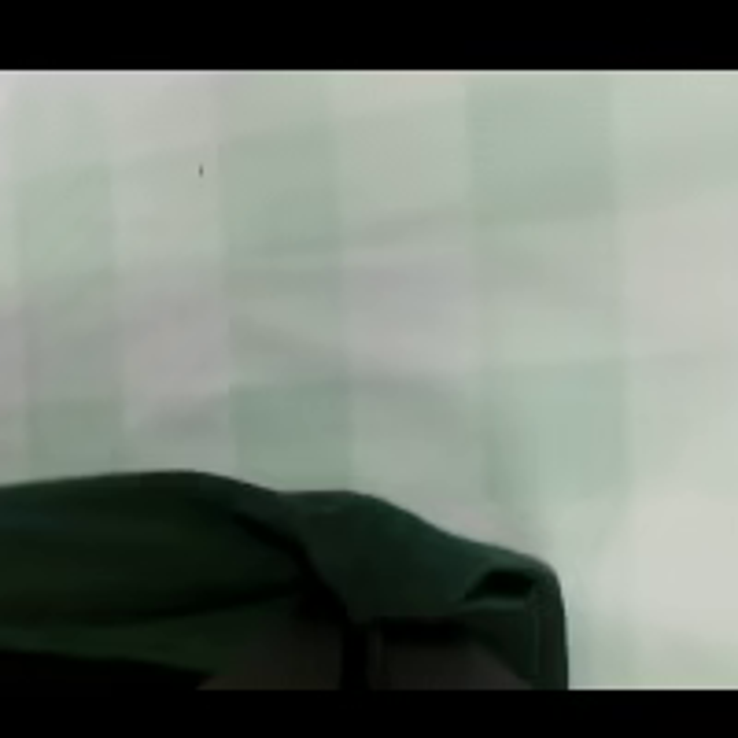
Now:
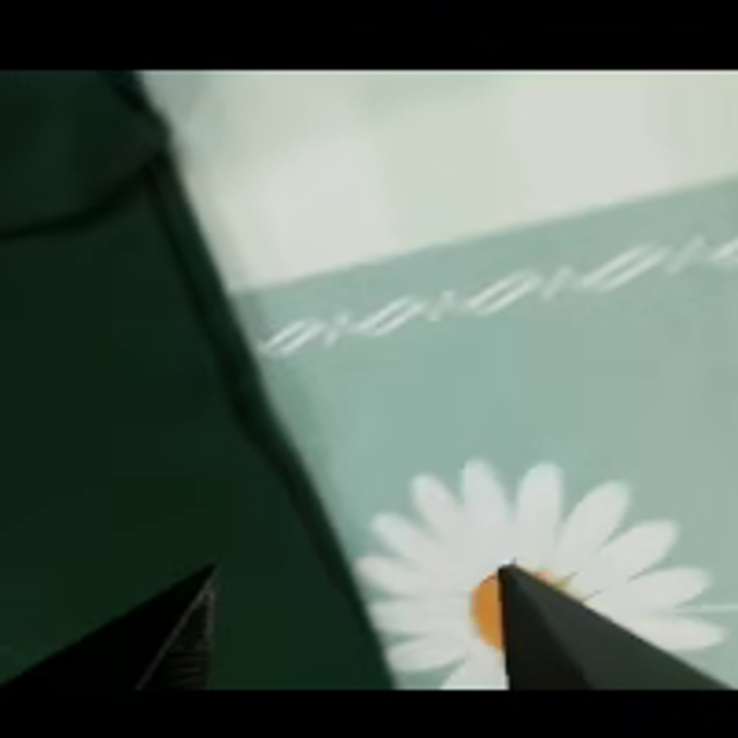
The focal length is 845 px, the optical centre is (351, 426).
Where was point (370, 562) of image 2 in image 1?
out of view
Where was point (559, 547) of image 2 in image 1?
out of view
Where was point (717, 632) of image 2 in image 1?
out of view
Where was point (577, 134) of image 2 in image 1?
out of view
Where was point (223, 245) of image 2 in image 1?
out of view
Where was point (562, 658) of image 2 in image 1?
on the gripper
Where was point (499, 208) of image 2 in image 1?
out of view
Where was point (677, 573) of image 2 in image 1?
out of view
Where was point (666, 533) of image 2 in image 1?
out of view
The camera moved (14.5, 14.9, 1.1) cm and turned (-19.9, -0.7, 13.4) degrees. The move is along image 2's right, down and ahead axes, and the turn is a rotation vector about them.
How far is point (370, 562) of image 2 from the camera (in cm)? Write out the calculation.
Match in image 1: out of view, so can't triangulate
Depth by eye ≈ 31.7 cm
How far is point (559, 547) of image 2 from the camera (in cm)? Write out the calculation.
Match in image 1: out of view, so can't triangulate
Depth by eye ≈ 29.0 cm
